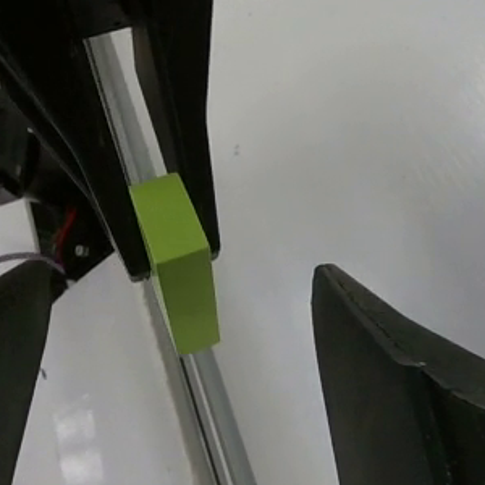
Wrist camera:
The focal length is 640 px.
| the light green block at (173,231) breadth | 0.5 in |
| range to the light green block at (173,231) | 5.9 in |
